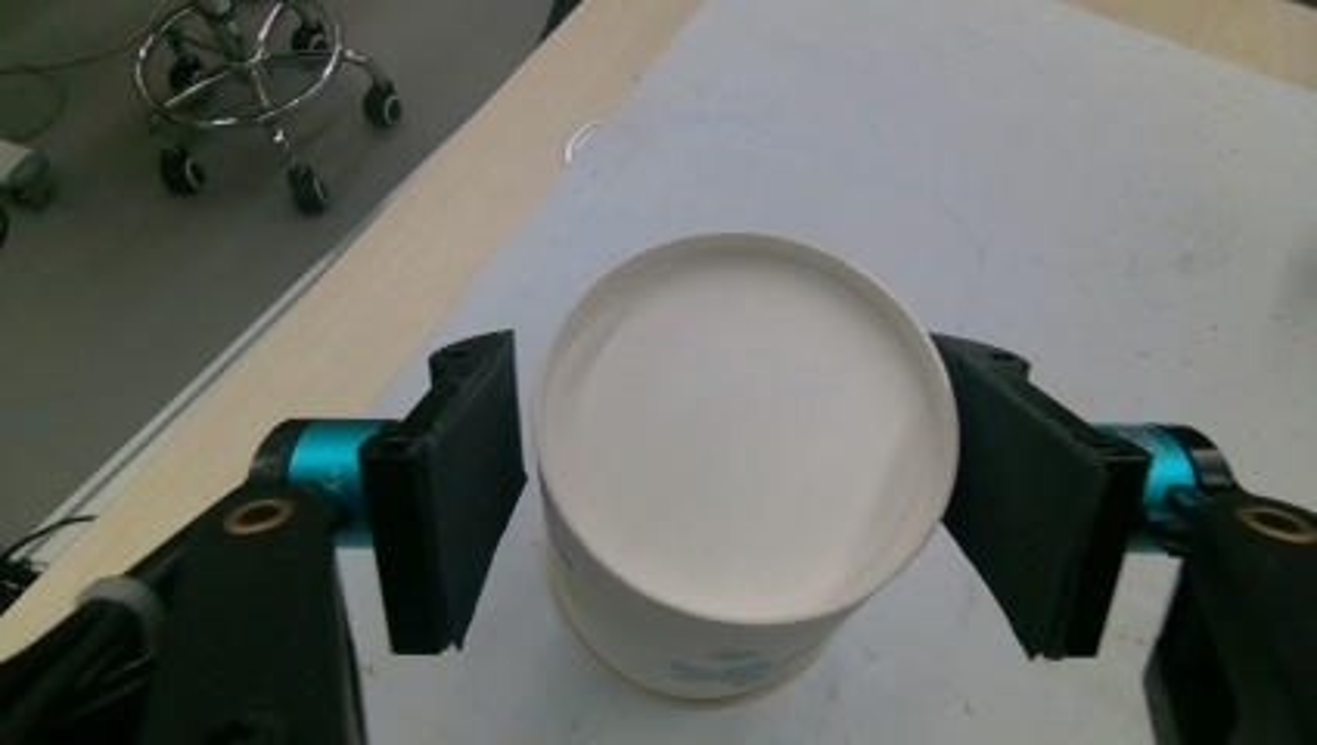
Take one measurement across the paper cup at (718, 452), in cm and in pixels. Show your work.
Physical size ≈ 5.0 cm
Edges: (573, 312), (865, 595)
Size in the image = √((865 − 573)² + (595 − 312)²) = 407 px
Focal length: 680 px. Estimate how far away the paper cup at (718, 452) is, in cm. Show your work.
Depth = focal length × physical size ÷ size in the image = 680 × 5.0 ÷ 407 = 8.4 cm
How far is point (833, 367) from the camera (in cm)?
9.0
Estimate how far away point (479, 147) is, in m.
0.359
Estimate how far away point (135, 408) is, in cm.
95.5
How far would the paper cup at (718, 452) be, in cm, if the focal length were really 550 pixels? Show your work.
Depth = focal length × physical size ÷ size in the image = 550 × 5.0 ÷ 407 = 6.8 cm
